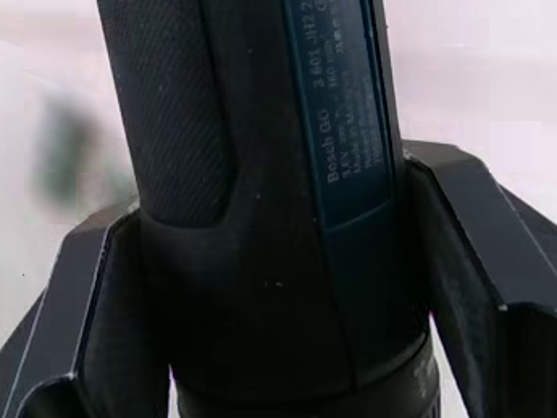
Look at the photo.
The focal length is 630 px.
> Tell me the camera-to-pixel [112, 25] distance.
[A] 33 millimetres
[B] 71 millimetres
[B]
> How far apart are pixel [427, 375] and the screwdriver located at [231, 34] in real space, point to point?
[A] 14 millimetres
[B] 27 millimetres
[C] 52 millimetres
[C]
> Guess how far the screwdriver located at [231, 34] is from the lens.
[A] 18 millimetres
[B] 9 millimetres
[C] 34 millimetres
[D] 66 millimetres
[D]
